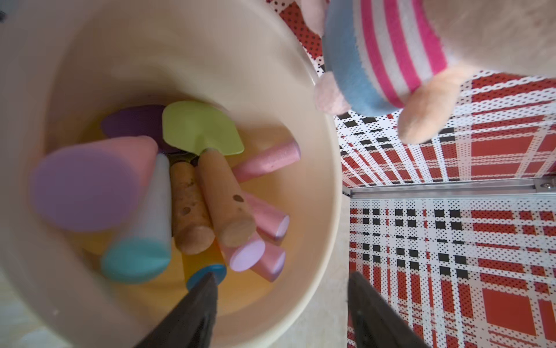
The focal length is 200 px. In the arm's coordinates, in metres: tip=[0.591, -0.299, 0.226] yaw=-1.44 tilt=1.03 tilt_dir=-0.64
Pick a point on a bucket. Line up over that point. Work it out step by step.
Bucket: at (180, 60)
Spot straight below the gripper: (236, 269)
Error right in the picture ≈ -0.032 m
Error up in the picture ≈ 0.133 m
Picture right, in the arm's axes = (cos(yaw), sin(yaw)) = (cos(-1.44), sin(-1.44)) = (0.130, -0.991)
Picture up, in the arm's axes = (-sin(yaw), cos(yaw)) = (0.991, 0.130)
Move = error right · picture right + error up · picture up = -0.032 · (0.130, -0.991) + 0.133 · (0.991, 0.130) = (0.128, 0.049) m
Target = tip + move = (0.591, -0.299) + (0.128, 0.049) = (0.719, -0.250) m
Distance to move = √(0.128² + 0.049²) = 0.137 m
Lined up already (within 0.02 m)? 0.137 ≥ 0.02, so no
